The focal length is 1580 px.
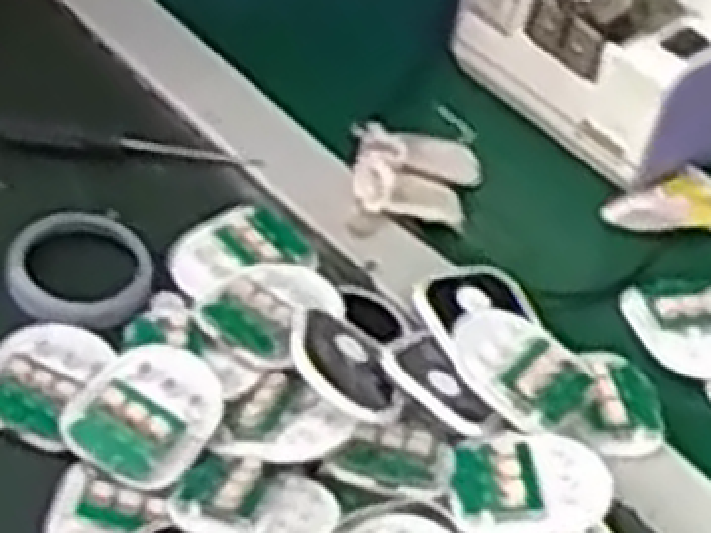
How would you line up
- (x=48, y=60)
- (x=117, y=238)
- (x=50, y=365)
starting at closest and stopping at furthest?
(x=50, y=365), (x=117, y=238), (x=48, y=60)

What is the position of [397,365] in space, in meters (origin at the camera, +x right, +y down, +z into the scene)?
(0.016, 0.038, 0.609)

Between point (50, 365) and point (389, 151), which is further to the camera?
point (389, 151)

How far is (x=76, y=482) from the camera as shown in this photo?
56.7 centimetres

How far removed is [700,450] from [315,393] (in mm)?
168

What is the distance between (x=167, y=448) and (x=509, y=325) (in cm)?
15.3

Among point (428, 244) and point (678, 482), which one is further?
point (428, 244)

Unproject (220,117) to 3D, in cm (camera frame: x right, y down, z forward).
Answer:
(-6.2, -6.8, 72.4)

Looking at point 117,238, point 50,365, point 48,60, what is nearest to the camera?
point 50,365

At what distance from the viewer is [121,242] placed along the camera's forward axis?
658mm

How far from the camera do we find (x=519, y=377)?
61.0 centimetres

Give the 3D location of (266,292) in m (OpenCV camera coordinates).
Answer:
(-0.035, 0.010, 0.626)

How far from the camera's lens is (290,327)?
0.611 metres

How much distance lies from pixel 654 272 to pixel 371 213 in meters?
0.128

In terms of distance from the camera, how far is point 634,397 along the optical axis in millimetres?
634

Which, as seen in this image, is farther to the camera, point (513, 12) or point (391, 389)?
point (513, 12)

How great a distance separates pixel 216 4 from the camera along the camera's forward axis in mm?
883

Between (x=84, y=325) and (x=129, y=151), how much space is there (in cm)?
10.4

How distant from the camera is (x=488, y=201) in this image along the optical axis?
759 mm

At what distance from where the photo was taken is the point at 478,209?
0.763m

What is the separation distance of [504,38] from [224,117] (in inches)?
5.44

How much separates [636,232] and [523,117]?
81 mm

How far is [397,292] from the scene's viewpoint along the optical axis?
2.187ft
